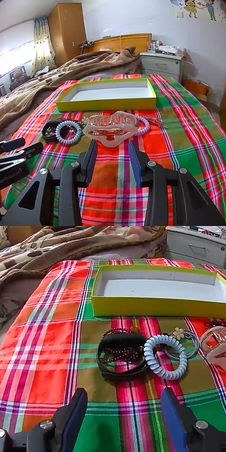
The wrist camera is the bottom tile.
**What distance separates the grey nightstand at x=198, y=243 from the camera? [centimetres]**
78.9 centimetres

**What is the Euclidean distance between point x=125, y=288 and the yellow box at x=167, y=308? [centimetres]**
11.1 centimetres

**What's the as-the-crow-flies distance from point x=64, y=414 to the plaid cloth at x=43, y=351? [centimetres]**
13.4 centimetres

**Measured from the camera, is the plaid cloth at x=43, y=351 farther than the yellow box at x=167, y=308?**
no

